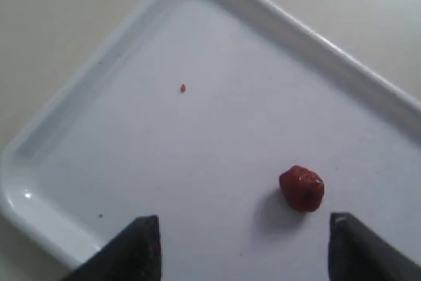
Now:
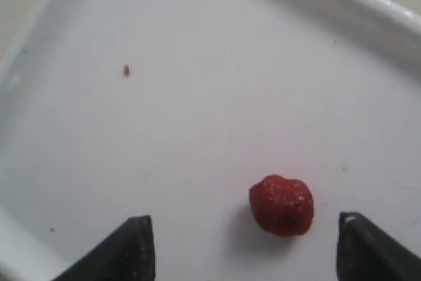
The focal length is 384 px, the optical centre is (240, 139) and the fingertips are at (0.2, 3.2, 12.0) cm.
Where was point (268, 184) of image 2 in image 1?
[294, 171]
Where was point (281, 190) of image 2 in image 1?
[304, 175]
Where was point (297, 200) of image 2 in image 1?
[315, 183]
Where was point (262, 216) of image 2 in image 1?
[289, 195]
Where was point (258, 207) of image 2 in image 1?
[286, 188]
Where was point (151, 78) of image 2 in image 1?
[202, 95]
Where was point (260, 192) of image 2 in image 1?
[288, 177]
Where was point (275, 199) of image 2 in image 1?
[300, 182]
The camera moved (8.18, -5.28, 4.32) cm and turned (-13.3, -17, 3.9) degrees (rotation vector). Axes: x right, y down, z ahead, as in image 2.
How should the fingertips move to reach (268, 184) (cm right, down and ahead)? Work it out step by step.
In image 1: (294, 171)
Lens distortion: small
Without the rotation = (294, 171) rotated by (13.3, 17, -3.9) degrees = (420, 71)
Disparity in x = 420 - 268 = 152 px
Pixels from centre = 420 - 240 = 180 px
Depth = (focal length * move right - pixels from centre * move ahead) / disparity = (384 * 8.18 - 180 * 4.32) / 152 = (3141.12 - 777.6) / 152 = 2363.52 / 152 = 15.5 cm
Right of the camera = (x - centre x) * depth / focal length = (268 - 240) * 15.5 / 384 = 1.1 cm
Down from the camera = (y - centre y) * depth / focal length = (184 - 139) * 15.5 / 384 = 1.8 cm
From the fingertips = (right, down, depth) - fingertips = (1.1, 1.8, 15.5) - (0.2, 3.2, 12.0) = (0.9, -1.4, 3.5) cm
Between the fingers? no
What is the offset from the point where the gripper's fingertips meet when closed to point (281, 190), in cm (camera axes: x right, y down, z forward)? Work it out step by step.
In image 1: (304, 175)
Lens distortion: small
Without the rotation = (304, 175) rotated by (13.3, 17, -3.9) degrees = (432, 75)
Disparity in x = 432 - 281 = 151 px
Pixels from centre = 432 - 240 = 192 px
Depth = (focal length * move right - pixels from centre * move ahead) / disparity = (384 * 8.18 - 192 * 4.32) / 151 = (3141.12 - 829.44) / 151 = 2311.68 / 151 = 15.3 cm
Right of the camera = (x - centre x) * depth / focal length = (281 - 240) * 15.3 / 384 = 1.6 cm
Down from the camera = (y - centre y) * depth / focal length = (190 - 139) * 15.3 / 384 = 2.0 cm
From the fingertips = (right, down, depth) - fingertips = (1.6, 2.0, 15.3) - (0.2, 3.2, 12.0) = (1.4, -1.2, 3.3) cm
Between the fingers? no
